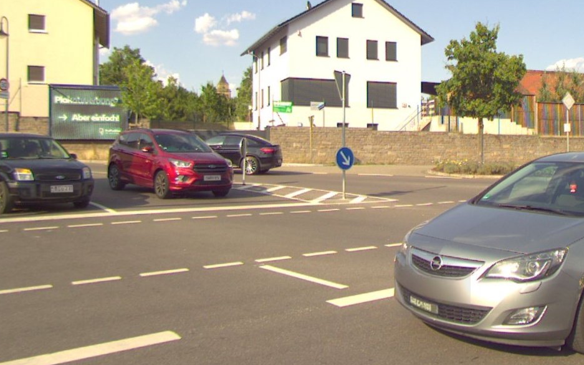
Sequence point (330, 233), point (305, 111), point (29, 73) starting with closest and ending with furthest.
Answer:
1. point (330, 233)
2. point (29, 73)
3. point (305, 111)

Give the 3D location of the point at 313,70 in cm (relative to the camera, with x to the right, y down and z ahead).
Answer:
(152, -731, 4197)

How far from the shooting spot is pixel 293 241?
9232mm

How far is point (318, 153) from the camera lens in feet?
114

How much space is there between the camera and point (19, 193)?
12674 millimetres

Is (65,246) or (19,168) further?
(19,168)

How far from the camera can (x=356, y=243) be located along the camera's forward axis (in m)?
9.19

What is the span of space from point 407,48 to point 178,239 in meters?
37.1

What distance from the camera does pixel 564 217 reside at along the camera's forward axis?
4.55 m

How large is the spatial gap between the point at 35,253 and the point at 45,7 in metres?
32.7

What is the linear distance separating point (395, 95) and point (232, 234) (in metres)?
35.4

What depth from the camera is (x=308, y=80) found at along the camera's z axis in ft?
138

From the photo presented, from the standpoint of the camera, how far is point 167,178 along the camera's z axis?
15.5 m

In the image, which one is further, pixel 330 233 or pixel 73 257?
pixel 330 233

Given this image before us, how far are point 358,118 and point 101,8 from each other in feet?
56.9

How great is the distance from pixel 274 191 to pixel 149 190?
326 centimetres

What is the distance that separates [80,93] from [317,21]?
1618cm

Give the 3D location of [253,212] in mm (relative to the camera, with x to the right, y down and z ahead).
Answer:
(-735, 576, 12725)

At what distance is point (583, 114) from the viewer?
149 feet

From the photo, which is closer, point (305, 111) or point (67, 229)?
point (67, 229)

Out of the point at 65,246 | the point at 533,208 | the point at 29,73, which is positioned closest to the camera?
the point at 533,208

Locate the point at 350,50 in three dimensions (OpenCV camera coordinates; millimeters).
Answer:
(4132, -8880, 42669)

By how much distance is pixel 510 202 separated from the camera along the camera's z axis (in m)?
5.31
